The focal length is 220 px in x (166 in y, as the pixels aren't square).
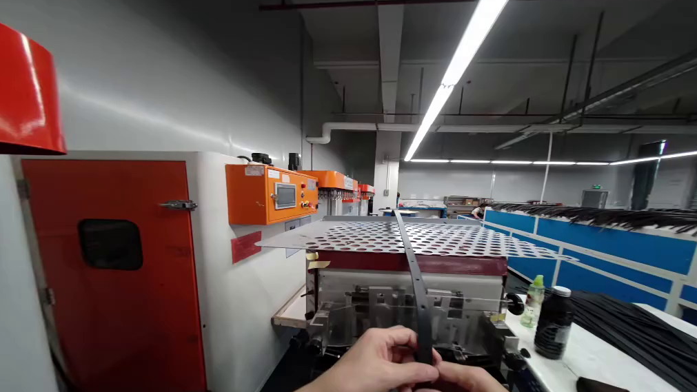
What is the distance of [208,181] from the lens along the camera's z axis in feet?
2.95

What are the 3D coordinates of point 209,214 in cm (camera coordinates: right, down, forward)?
(-53.0, 9.9, 90.0)

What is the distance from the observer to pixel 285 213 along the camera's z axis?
3.488ft

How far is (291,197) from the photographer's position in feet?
3.64

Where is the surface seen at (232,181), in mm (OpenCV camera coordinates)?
(-449, -68, 928)

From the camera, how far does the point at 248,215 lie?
0.91 m

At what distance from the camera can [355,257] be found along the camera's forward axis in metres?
0.39

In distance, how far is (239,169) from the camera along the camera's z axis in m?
0.92

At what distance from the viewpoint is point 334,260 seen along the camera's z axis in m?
0.39

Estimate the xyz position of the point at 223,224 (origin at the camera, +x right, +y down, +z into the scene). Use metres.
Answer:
(-0.497, 0.155, 0.926)

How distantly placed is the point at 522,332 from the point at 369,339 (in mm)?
676

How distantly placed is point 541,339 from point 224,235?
1.12 metres

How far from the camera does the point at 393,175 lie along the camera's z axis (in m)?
7.51

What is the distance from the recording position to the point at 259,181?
2.949 ft
